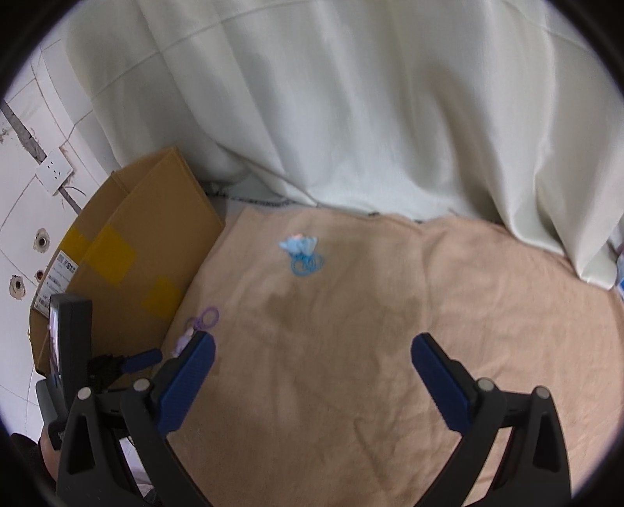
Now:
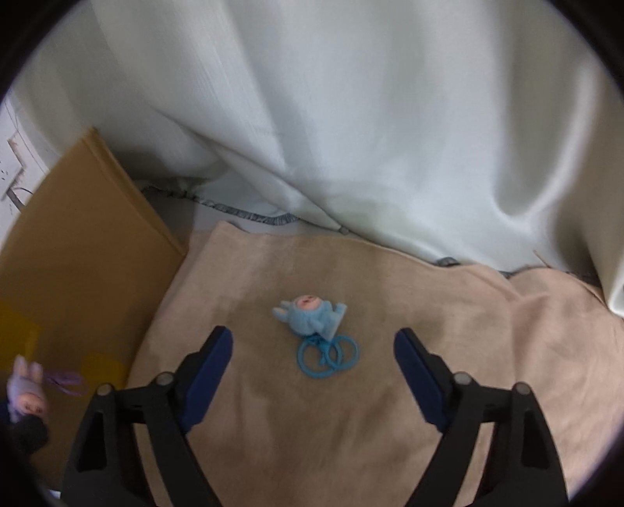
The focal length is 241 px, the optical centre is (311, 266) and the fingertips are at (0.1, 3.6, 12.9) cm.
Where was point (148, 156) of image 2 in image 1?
[198, 167]
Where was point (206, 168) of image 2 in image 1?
[235, 175]
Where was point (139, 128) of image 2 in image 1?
[195, 149]
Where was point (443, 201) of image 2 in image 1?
[376, 183]
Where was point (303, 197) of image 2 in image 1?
[295, 188]
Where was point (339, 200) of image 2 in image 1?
[315, 187]
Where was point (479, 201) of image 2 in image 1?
[400, 180]
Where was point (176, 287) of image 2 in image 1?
[216, 248]
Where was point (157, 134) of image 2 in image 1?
[206, 153]
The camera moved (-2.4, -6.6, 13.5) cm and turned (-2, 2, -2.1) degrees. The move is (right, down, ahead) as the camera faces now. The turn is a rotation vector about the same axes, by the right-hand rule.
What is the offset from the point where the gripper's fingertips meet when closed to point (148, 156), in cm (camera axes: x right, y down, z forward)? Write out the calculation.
Same point in image 1: (198, 167)
Lens distortion: too large to triangulate
Estimated depth ≈ 19.6 cm
Right of the camera ≈ -17.6 cm
Down from the camera ≈ -11.9 cm
Offset = (right, down, depth) − fingertips = (-17.6, -11.9, 19.6) − (0.1, 3.6, 12.9) = (-17.7, -15.5, 6.7) cm
Between the fingers? no
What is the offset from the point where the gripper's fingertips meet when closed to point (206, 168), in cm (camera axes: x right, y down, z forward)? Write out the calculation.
Same point in image 1: (235, 175)
Lens distortion: too large to triangulate
Estimated depth ≈ 23.3 cm
Right of the camera ≈ -11.7 cm
Down from the camera ≈ -10.9 cm
Offset = (right, down, depth) − fingertips = (-11.7, -10.9, 23.3) − (0.1, 3.6, 12.9) = (-11.8, -14.5, 10.4) cm
Between the fingers? no
